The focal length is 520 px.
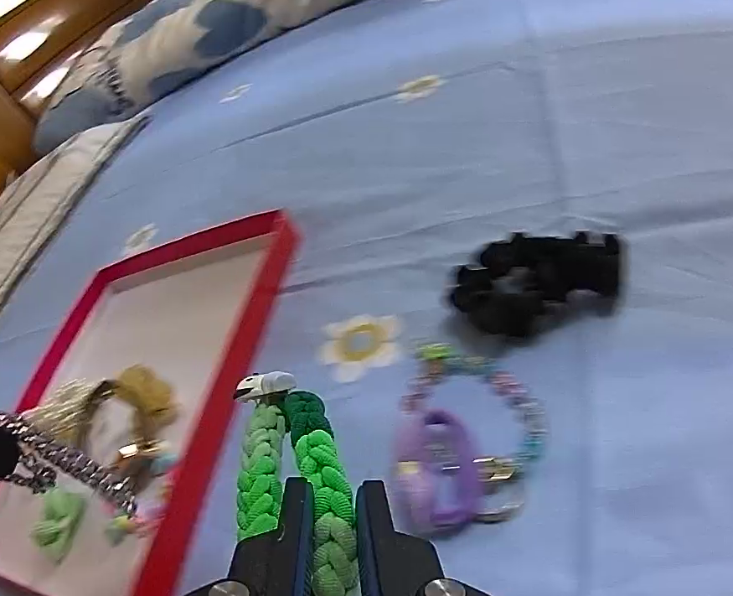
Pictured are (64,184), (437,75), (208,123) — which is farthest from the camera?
(64,184)

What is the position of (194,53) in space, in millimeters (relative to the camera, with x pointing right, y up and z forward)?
(-309, 469, 855)

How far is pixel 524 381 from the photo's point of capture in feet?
0.714

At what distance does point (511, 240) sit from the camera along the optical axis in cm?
25.8

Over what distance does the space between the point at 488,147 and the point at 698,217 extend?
0.528 feet

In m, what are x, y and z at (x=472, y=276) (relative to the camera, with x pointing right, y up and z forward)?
(0.053, 0.011, 0.254)

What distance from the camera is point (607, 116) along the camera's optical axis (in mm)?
327

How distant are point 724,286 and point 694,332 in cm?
3.4

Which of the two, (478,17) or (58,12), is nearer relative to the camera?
(478,17)

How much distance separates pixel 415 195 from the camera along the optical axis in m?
0.351

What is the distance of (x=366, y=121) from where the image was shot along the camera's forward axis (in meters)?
0.464

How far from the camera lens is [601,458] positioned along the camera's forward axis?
7.03 inches

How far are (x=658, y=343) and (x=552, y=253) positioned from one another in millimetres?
66

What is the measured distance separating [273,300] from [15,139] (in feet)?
3.634

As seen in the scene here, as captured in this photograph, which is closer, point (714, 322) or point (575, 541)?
point (575, 541)

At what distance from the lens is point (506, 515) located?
0.585ft

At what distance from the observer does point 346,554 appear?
11.6 cm
